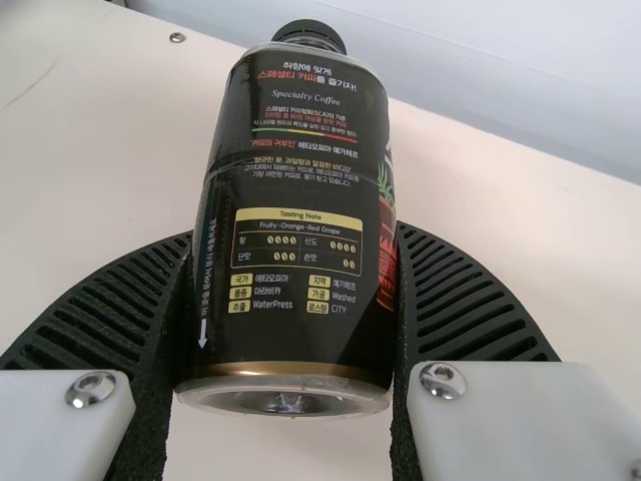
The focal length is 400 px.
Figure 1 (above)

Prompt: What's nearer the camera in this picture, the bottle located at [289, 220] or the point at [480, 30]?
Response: The bottle located at [289, 220] is nearer.

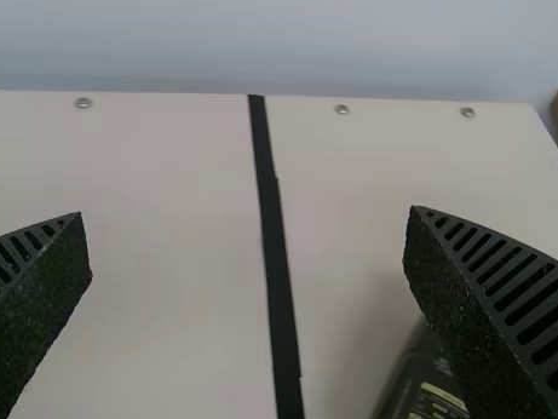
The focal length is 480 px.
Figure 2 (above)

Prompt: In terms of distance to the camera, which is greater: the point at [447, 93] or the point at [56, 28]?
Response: The point at [447, 93] is deeper.

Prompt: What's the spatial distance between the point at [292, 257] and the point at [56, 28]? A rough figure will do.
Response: Somewhere around 33 cm.

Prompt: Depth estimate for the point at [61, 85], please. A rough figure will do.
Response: Roughly 52 cm.

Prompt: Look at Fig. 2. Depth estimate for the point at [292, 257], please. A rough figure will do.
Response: Depth: 38 cm.

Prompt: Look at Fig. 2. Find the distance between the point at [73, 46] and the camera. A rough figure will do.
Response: The camera is 48 cm from the point at [73, 46].

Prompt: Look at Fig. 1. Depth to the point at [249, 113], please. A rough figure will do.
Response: It's 11 cm away.

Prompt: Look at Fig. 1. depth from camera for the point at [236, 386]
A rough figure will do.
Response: 8 cm from the camera.

